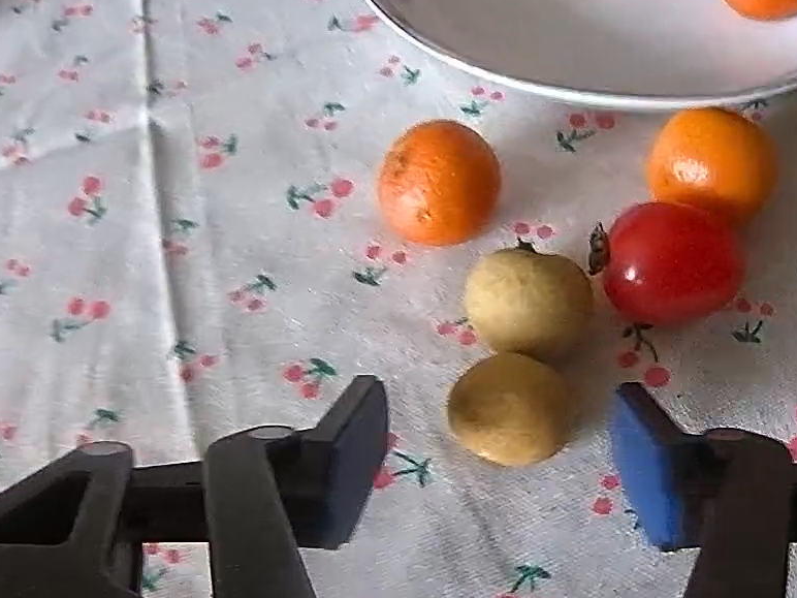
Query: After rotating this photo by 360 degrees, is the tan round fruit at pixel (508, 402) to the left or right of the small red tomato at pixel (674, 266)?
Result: Left
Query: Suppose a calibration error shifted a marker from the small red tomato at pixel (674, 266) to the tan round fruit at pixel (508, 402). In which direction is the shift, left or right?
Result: Left
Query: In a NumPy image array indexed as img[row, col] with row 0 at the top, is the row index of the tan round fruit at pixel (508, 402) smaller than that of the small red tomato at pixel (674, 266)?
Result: No
